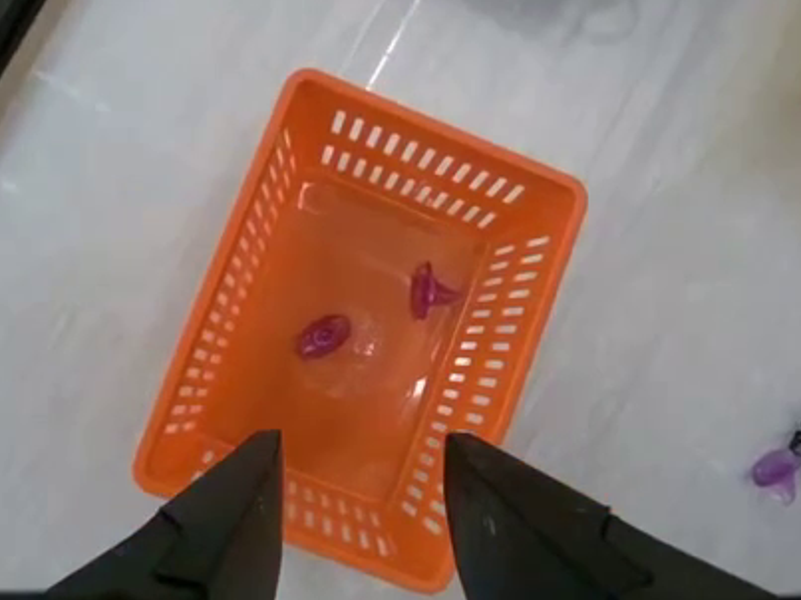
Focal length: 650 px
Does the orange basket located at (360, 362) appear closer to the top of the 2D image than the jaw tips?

yes

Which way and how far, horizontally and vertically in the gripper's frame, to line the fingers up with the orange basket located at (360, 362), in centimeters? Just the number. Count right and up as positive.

1.2, -4.3

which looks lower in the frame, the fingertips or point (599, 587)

point (599, 587)

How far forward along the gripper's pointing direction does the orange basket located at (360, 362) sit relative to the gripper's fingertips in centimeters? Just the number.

15.7

